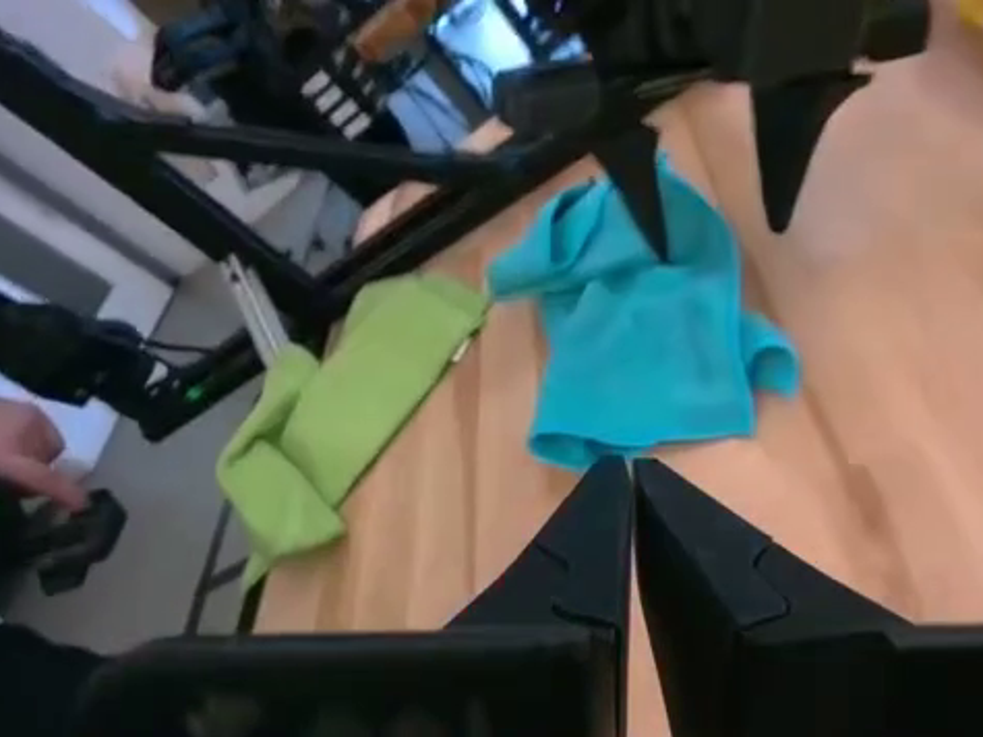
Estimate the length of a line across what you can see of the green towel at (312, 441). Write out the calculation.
Real size ~ 22.2 cm
Endpoints: (249, 537), (420, 278)
Size in pixels = sqrt((420 - 249)**2 + (537 - 278)**2) = 310 px
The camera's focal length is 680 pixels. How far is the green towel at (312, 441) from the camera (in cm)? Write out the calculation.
Distance = focal length * real size / size in pixels = 680 * 22.2 / 310 = 48.7 cm
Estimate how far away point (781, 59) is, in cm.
22.3
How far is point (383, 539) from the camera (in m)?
0.410
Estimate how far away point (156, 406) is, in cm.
69.9
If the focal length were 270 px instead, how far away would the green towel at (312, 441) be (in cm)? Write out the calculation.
Distance = focal length * real size / size in pixels = 270 * 22.2 / 310 = 19.3 cm
